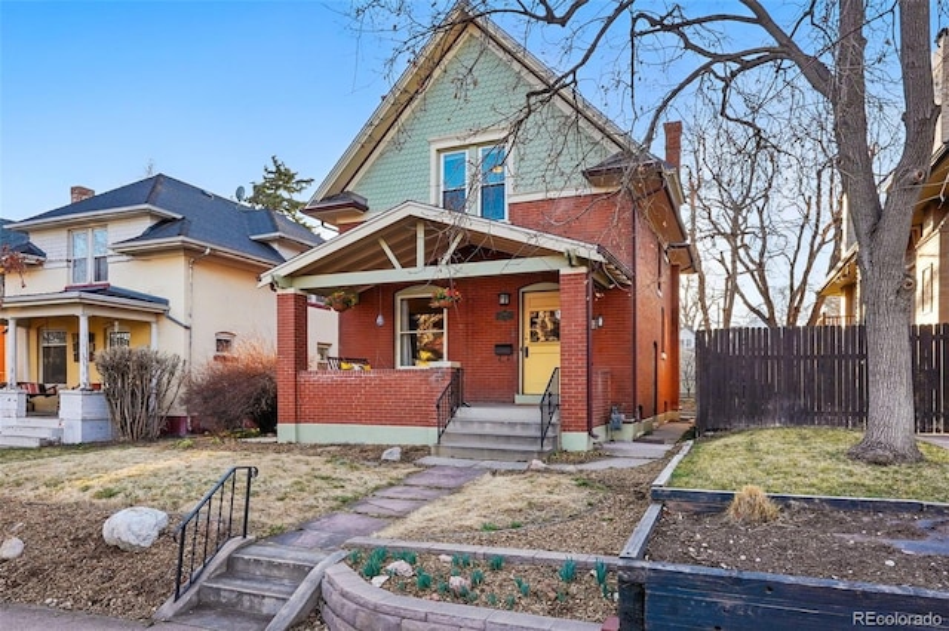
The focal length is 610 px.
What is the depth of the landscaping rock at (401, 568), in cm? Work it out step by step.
Opposite edges: (385, 568), (414, 572)
True span ≈ 22.2 cm
Span in pixels = √((414 - 385)² + (572 - 568)²) = 29 px
Distance = focal length × true span / span in pixels = 610 × 22.2 / 29 = 467.0 cm
